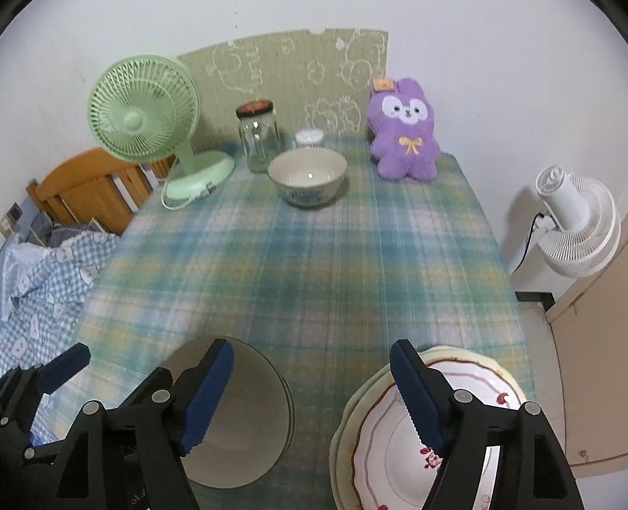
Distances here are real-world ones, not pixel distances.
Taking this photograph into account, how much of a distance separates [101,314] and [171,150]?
0.314 metres

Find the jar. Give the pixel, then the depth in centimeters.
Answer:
(258, 137), 44.1 centimeters

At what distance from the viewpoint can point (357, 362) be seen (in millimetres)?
264

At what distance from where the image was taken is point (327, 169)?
427 millimetres

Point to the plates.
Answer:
[415, 445]

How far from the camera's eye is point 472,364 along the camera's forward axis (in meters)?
0.198

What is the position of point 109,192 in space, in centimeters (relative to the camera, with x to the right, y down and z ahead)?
(-72.0, -23.9, 70.3)

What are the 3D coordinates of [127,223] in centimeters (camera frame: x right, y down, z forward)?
(-71.8, -13.8, 82.1)

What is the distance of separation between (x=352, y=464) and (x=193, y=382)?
0.529ft

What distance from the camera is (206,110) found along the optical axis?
0.535 metres

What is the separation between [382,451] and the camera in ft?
0.558

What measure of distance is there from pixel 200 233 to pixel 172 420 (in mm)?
396

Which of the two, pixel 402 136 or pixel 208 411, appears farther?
pixel 402 136

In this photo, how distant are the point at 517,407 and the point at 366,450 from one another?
15.5 centimetres

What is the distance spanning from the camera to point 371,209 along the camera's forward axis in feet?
1.382

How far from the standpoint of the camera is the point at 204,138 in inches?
23.49

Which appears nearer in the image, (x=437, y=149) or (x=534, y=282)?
(x=437, y=149)

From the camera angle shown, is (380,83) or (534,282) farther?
(534,282)

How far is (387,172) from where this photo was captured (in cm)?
46.2

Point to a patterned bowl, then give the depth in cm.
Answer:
(307,175), 43.8 cm
